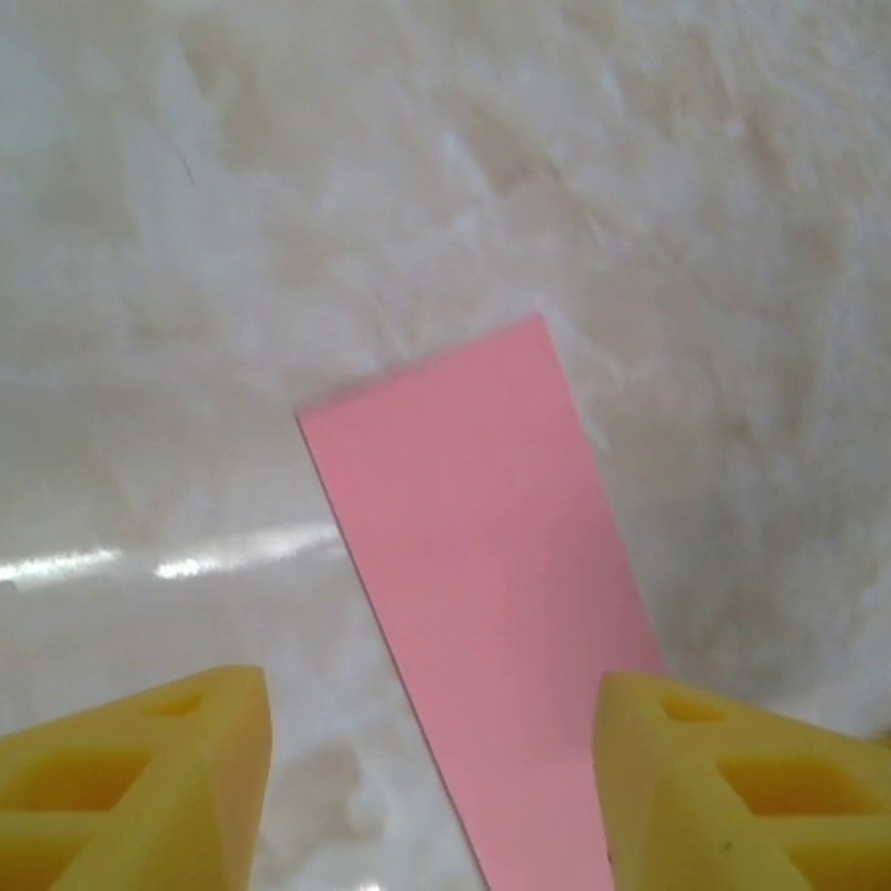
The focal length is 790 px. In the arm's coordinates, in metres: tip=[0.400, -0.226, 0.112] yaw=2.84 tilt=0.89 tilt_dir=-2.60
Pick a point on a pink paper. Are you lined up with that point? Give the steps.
Pink paper: at (460, 474)
Where the gripper would land if lowered vertically: (146, 633)
Error right in the picture ~ 0.086 m
Error up in the picture ~ 0.040 m
Picture right, in the arm's axes = (cos(yaw), sin(yaw)) = (cos(2.84), sin(2.84)) = (-0.955, 0.297)
Picture up, in the arm's axes = (-sin(yaw), cos(yaw)) = (-0.297, -0.955)
Move = error right * picture right + error up * picture up = 0.086 * (-0.955, 0.297) + 0.040 * (-0.297, -0.955) = (-0.094, -0.013) m
Goal = tip + move = (0.400, -0.226) + (-0.094, -0.013) = (0.306, -0.239) m
Distance to move = sqrt((-0.094)**2 + (-0.013)**2) = 0.095 m
Lined up (within 0.02 m)? 0.095 >= 0.02, so no
